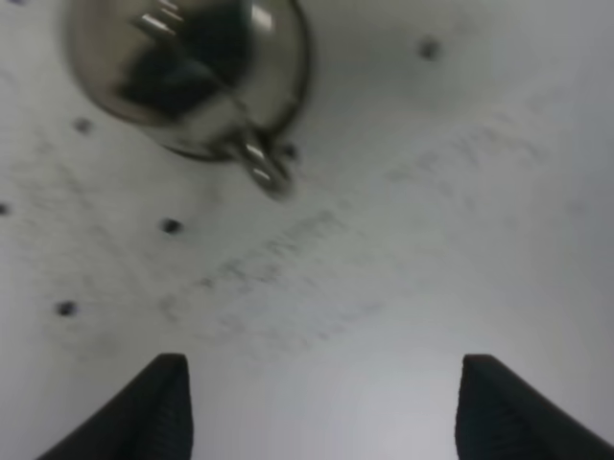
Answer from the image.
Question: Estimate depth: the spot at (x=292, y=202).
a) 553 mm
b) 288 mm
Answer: b

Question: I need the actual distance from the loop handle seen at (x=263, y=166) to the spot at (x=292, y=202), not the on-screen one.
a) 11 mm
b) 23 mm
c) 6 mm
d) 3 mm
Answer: b

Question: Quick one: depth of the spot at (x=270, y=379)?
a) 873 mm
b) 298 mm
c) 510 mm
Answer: b

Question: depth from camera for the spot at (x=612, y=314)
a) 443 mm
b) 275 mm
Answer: b

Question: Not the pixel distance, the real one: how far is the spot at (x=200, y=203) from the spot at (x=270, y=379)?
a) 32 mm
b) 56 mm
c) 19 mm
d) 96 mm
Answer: d

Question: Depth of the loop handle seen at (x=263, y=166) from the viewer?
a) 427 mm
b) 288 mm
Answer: b

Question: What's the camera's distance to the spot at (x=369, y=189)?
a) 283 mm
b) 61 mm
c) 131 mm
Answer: a

